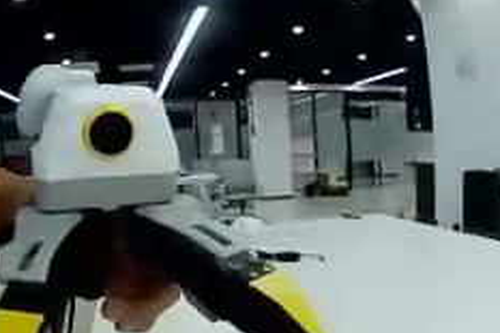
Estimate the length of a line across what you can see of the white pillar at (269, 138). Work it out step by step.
Actual size ≈ 144.0 cm
Edges: (267, 82), (272, 195)
Apparent size = sqrt((272 - 267)^2 + (195 - 82)^2) = 113 px
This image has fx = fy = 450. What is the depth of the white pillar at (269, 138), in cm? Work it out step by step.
Distance = focal length * actual size / apparent size = 450 * 144.0 / 113 = 573.5 cm
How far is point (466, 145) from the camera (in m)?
2.83
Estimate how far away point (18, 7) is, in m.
4.07
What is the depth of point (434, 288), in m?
0.86
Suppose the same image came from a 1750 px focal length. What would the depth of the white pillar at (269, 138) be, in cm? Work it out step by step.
Distance = focal length * actual size / apparent size = 1750 * 144.0 / 113 = 2230.1 cm
